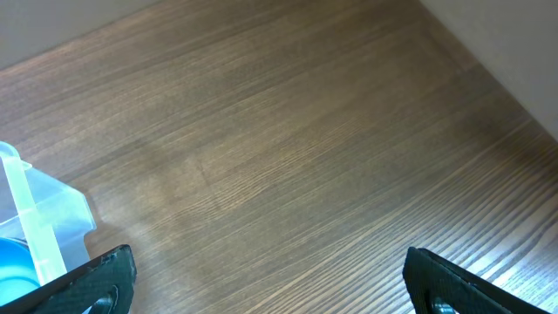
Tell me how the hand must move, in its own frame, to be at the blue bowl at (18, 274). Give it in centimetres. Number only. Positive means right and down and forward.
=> [-27.9, 17.1, 14.9]
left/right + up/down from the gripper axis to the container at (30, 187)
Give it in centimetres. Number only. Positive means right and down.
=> [-24.3, 7.2]
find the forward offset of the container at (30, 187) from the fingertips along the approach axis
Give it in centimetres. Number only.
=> 16.4
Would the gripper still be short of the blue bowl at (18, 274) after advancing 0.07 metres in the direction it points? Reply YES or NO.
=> YES.
